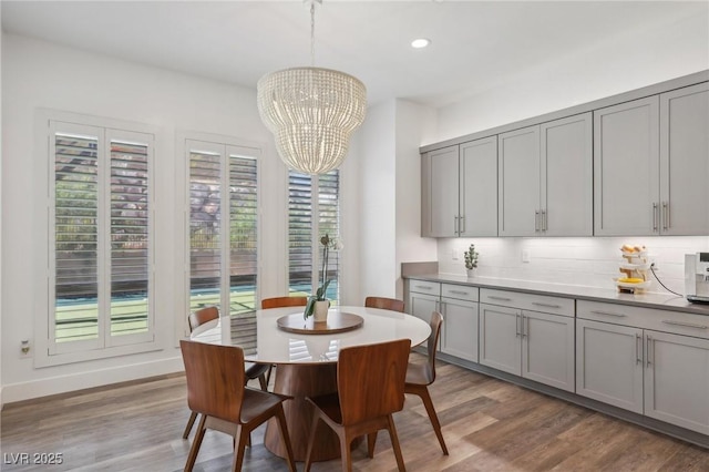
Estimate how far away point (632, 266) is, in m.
3.162
